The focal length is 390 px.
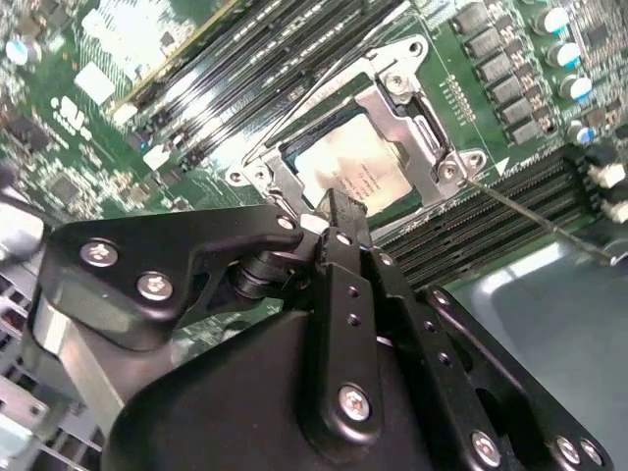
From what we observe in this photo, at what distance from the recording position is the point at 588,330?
0.521 ft

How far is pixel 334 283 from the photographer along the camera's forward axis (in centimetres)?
9.5

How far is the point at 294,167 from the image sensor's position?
17.4cm

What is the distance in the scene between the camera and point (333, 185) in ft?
0.577

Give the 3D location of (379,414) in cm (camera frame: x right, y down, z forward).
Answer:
(1.1, 3.1, 6.5)

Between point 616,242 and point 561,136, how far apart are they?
5.6cm

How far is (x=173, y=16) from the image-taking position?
15.0cm

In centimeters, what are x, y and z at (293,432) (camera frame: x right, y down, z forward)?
(-0.3, 3.2, 6.3)

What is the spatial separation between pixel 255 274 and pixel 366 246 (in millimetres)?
44

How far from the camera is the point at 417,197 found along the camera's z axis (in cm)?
18.1

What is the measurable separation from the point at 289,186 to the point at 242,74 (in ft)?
0.169

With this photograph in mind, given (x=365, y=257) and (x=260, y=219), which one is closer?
(x=260, y=219)

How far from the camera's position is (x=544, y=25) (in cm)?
14.1

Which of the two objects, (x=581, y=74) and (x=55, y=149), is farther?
(x=55, y=149)

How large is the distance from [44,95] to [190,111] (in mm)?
65

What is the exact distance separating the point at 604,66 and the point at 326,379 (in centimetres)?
17.1

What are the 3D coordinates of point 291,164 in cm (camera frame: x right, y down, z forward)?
(-0.9, -3.0, 17.3)

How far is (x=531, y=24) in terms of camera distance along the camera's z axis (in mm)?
147

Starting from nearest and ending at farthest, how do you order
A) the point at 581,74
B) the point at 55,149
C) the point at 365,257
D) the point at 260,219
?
the point at 260,219 < the point at 365,257 < the point at 581,74 < the point at 55,149

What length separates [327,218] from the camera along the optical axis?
0.491ft

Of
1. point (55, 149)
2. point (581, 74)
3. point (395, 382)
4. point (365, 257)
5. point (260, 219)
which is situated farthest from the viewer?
point (55, 149)

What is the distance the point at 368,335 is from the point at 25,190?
0.194 metres

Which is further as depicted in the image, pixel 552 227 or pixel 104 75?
pixel 552 227
